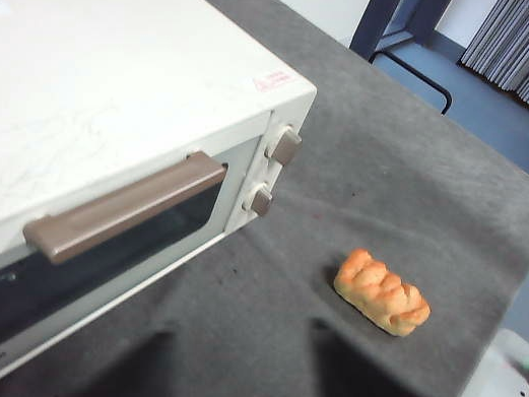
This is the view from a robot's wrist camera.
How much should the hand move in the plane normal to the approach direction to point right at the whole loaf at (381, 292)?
Shift 14.5 cm to the right and 17.4 cm down.

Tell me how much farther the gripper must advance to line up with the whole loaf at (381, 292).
About 33.4 cm along the axis.

